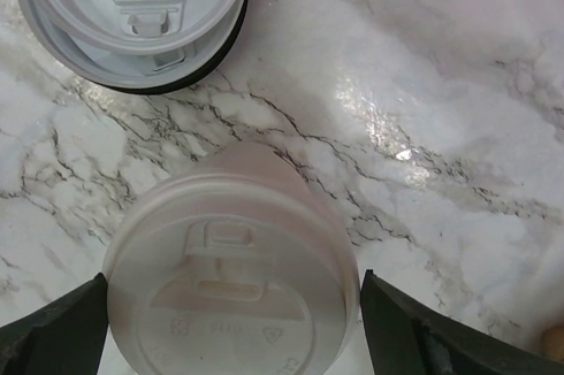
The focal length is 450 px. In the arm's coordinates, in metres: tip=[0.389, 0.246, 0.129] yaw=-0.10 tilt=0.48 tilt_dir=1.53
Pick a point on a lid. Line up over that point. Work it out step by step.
Lid: pixel (128, 0)
Going straight down, the gripper lands at: (234, 286)
Offset right in the picture ≈ -0.044 m
Offset up in the picture ≈ 0.091 m
Picture right, in the arm's axes = (cos(yaw), sin(yaw)) = (cos(-0.10), sin(-0.10)) = (0.995, -0.100)
Picture up, in the arm's axes = (-sin(yaw), cos(yaw)) = (0.100, 0.995)
Move = offset right × picture right + offset up × picture up = -0.044 × (0.995, -0.100) + 0.091 × (0.100, 0.995) = (-0.035, 0.095) m
Target = tip + move = (0.389, 0.246) + (-0.035, 0.095) = (0.354, 0.341) m
Distance to move = √((-0.035)² + 0.095²) = 0.101 m
Lined up to begin with (within 0.02 m)? 0.101 ≥ 0.02, so no
